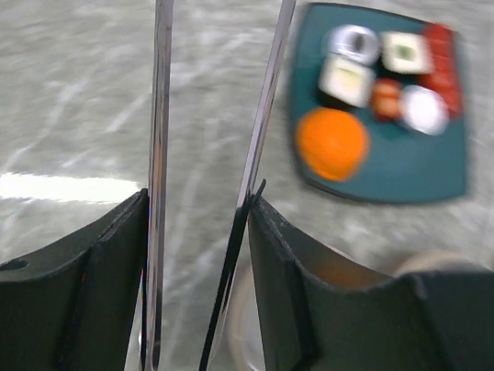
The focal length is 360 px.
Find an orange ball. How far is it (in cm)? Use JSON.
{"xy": [333, 141], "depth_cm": 28.7}
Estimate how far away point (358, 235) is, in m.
0.319
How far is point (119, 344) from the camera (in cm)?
10.6
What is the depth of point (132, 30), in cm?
31.2
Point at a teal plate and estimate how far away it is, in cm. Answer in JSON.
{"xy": [410, 167], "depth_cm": 32.9}
